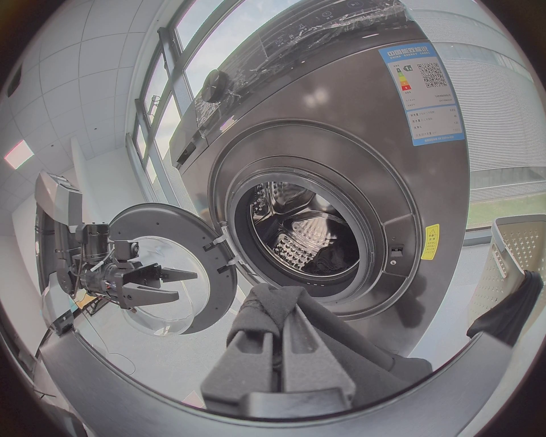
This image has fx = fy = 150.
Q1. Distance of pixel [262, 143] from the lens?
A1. Pixel [262, 143] appears at a camera distance of 21.3 cm.

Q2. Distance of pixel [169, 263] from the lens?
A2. Pixel [169, 263] appears at a camera distance of 33.7 cm.

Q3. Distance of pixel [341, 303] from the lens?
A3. Pixel [341, 303] appears at a camera distance of 27.4 cm.

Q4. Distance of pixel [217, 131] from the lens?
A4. Pixel [217, 131] appears at a camera distance of 23.4 cm.

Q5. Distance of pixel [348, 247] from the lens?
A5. Pixel [348, 247] appears at a camera distance of 40.3 cm.

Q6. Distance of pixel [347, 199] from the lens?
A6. Pixel [347, 199] appears at a camera distance of 17.7 cm.

